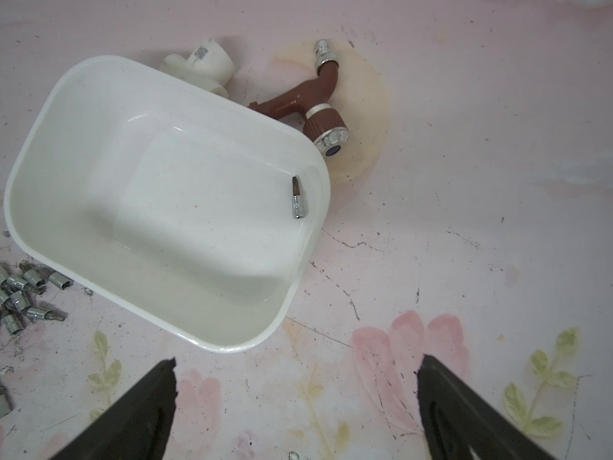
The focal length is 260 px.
Input: What is the depth value of pixel (x=34, y=326)?
Output: 248 millimetres
Input: Find out if pixel (x=190, y=228) is farther than 200 millimetres from the camera
Answer yes or no.
Output: Yes
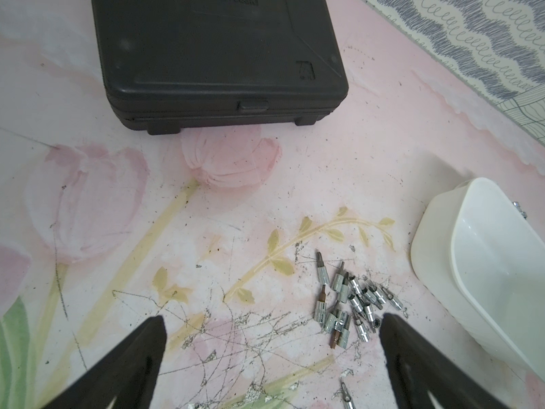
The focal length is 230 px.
Input: What is the depth value of pixel (x=204, y=132)?
Output: 245 millimetres
Input: Find out if pixel (x=462, y=101) is farther than 190 millimetres from the camera
Answer yes or no.
Output: Yes
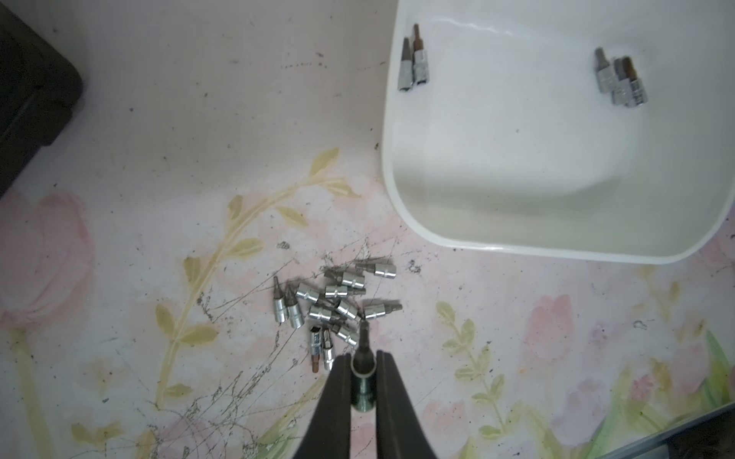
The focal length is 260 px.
Input: What is the depth value of pixel (x=414, y=60)?
Output: 186 millimetres
Input: Find out if pixel (x=611, y=297) is farther than 200 millimetres from the camera
Answer yes or no.
Output: Yes
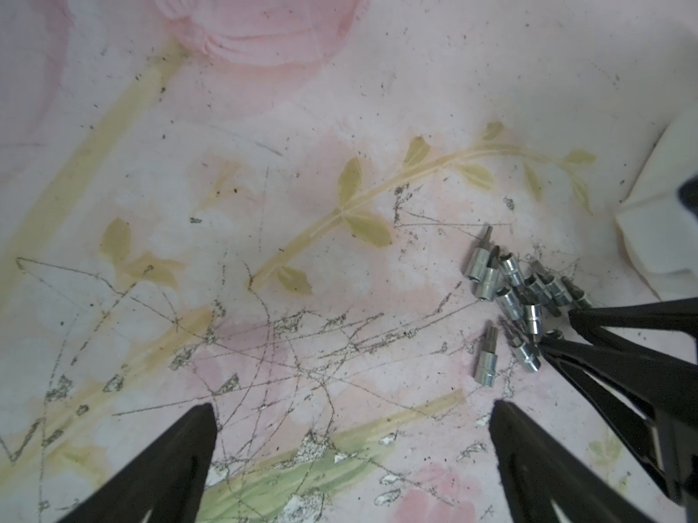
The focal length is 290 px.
Input: What is the depth value of pixel (x=520, y=458)?
Output: 82 millimetres
Input: Find out if pixel (x=295, y=189) is farther than 87 millimetres from the camera
Answer yes or no.
Output: Yes
